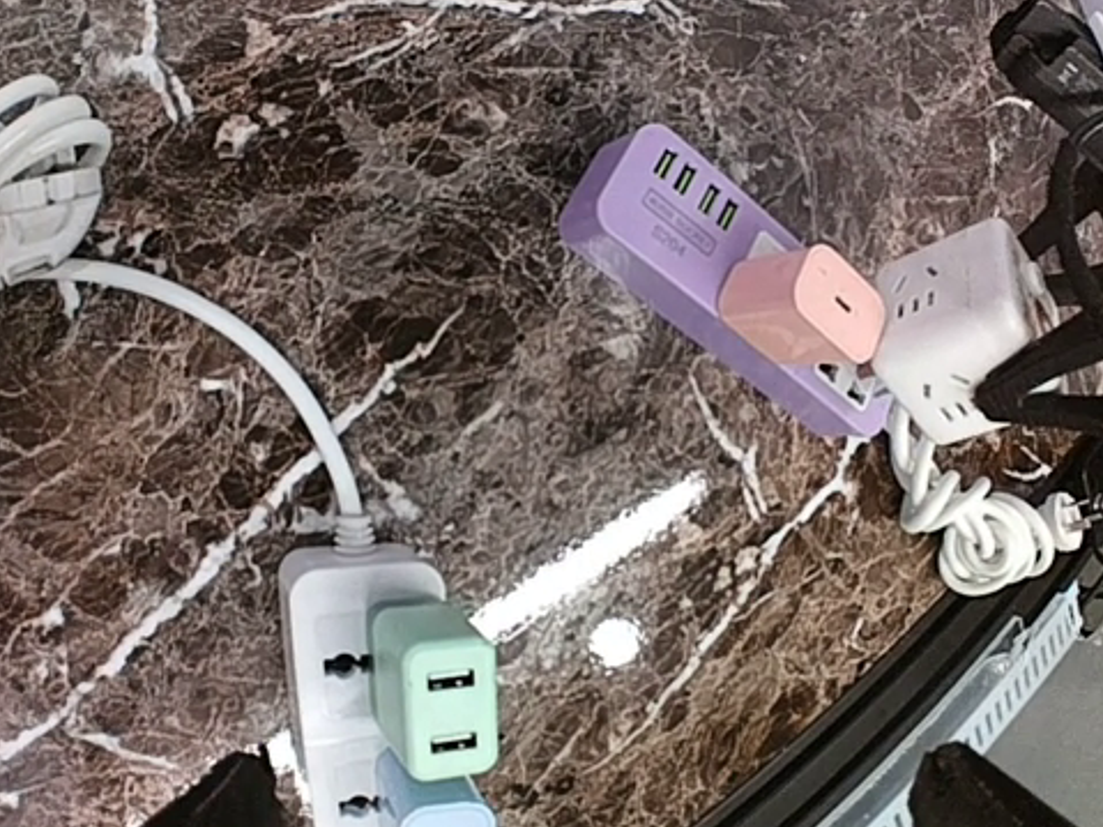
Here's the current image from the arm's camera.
Suppose you stand behind the camera facing the same way. Which shoulder, right or left, is the pink charger farther from?
A. right
B. left
B. left
Suppose the white power strip seen at (328, 588) gets carried past the pink charger to its far side. Would it go left or right across the image?
A. right
B. left
A. right
If the image is read out row by row starting from the top, is the white power strip seen at (328, 588) reached after the pink charger?
A. no
B. yes
B. yes
If I add a logo on one half, which half keeps it off the white power strip seen at (328, 588), right or left?
A. right
B. left
A. right
